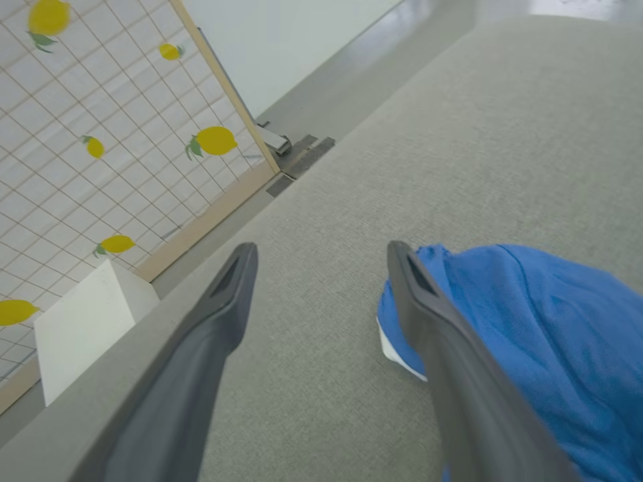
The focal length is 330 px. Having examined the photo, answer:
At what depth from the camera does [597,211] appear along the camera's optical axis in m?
0.25

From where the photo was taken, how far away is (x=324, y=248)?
1.011ft

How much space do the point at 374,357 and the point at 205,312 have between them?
18.5 cm

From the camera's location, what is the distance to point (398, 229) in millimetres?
294

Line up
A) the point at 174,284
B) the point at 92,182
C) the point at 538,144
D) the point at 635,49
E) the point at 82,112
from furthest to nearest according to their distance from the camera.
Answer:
the point at 174,284
the point at 92,182
the point at 82,112
the point at 635,49
the point at 538,144

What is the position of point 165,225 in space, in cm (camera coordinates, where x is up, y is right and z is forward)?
(3.9, -39.1, 79.4)

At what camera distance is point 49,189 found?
59.3cm

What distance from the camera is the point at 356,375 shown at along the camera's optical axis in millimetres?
236

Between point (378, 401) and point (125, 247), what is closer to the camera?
point (378, 401)

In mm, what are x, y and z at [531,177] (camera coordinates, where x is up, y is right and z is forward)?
(55, 181, 282)

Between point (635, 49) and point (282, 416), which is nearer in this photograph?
point (282, 416)

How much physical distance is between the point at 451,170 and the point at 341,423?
239 mm

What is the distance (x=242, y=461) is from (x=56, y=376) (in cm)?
61.2

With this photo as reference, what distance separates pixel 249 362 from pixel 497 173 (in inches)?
10.70

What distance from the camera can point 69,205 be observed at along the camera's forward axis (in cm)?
63.2

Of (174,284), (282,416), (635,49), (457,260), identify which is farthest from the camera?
(174,284)

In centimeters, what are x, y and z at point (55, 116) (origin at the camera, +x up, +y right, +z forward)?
(22.4, -47.7, 54.2)

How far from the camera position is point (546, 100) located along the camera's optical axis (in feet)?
1.07

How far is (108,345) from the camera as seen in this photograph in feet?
1.97

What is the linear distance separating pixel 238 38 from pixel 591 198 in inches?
35.40

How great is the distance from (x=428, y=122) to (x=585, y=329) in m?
0.27

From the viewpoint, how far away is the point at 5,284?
24.68 inches

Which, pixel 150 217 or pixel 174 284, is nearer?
pixel 150 217
